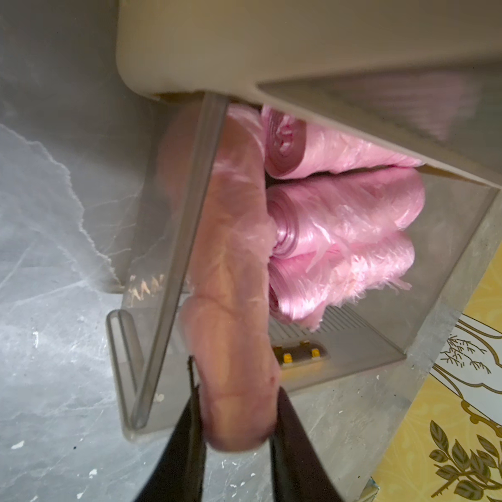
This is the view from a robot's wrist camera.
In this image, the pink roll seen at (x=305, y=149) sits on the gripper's right.
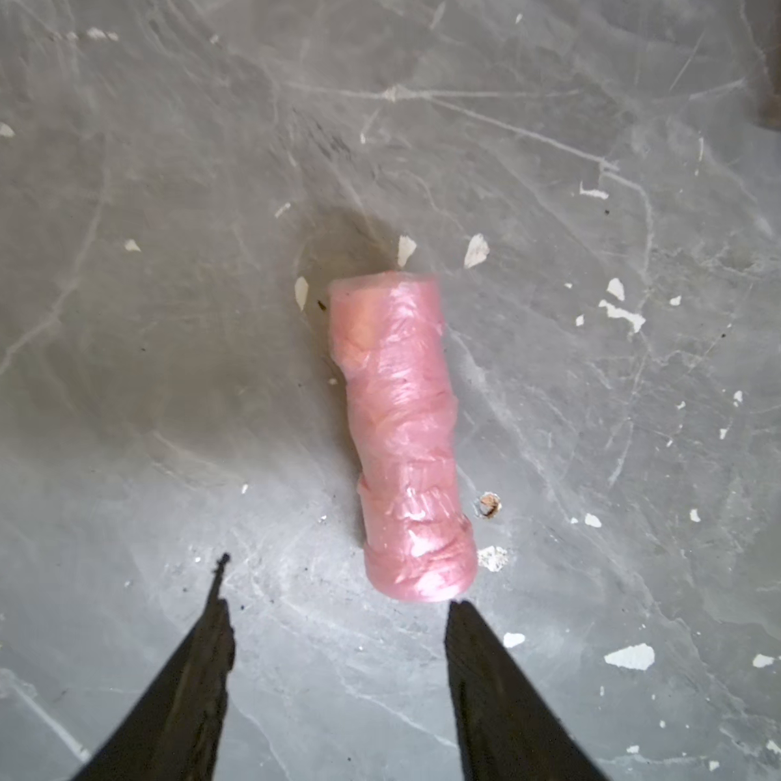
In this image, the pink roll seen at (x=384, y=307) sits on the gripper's right.
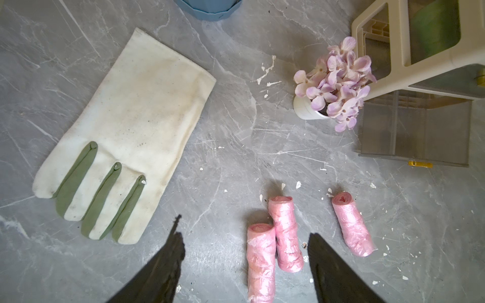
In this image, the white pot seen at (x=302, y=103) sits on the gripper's right.
